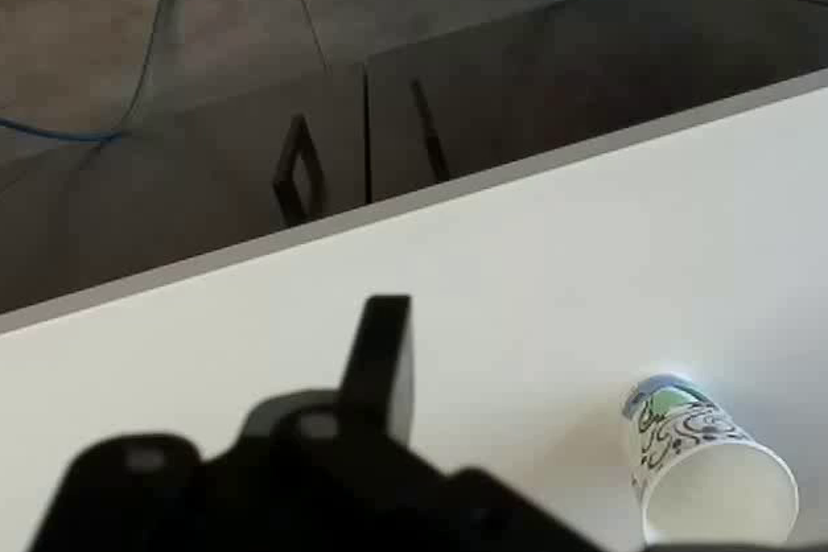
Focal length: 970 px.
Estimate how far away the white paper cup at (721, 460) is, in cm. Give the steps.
Actual size ≈ 8.7 cm
Edges: (626, 460), (782, 460)
Size in pixels = 782 - 626 = 156 px
Distance from the camera = focal length · actual size / size in pixels = 970 · 8.7 / 156 = 54.1 cm
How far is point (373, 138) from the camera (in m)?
1.24
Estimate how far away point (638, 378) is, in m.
0.62
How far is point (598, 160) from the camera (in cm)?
56.9
